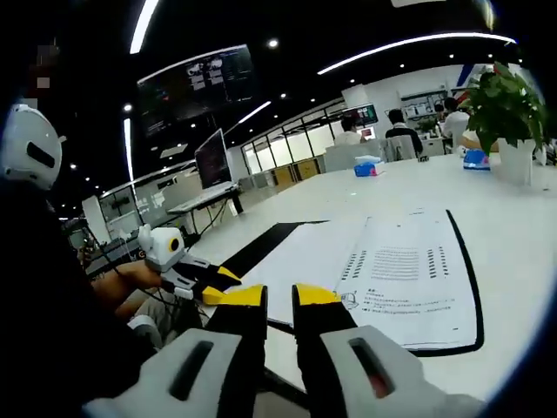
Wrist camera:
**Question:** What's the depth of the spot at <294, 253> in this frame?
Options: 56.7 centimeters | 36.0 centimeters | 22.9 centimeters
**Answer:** 36.0 centimeters

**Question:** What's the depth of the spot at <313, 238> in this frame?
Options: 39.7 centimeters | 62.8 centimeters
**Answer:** 39.7 centimeters

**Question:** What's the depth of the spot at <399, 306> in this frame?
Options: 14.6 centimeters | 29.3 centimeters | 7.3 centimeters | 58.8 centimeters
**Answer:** 14.6 centimeters

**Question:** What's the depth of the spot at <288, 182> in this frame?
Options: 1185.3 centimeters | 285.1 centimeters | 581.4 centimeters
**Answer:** 581.4 centimeters

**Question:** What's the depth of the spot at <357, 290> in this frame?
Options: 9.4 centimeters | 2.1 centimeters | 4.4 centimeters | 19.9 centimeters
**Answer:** 19.9 centimeters

